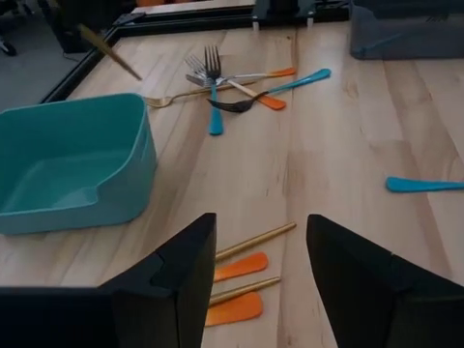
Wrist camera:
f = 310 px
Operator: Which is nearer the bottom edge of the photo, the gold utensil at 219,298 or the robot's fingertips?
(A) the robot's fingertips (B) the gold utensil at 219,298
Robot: (B) the gold utensil at 219,298
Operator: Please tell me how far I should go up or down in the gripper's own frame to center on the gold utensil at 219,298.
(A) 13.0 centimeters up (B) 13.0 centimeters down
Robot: (B) 13.0 centimeters down
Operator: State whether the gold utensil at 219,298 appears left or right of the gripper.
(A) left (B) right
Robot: (A) left
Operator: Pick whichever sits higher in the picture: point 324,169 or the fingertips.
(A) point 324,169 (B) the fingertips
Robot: (A) point 324,169
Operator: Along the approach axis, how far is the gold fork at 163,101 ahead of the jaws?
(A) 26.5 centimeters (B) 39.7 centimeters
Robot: (B) 39.7 centimeters
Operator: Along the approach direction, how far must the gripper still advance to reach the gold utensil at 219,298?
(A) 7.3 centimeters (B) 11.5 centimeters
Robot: (B) 11.5 centimeters
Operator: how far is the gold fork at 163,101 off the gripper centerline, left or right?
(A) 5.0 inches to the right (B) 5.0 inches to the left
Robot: (B) 5.0 inches to the left
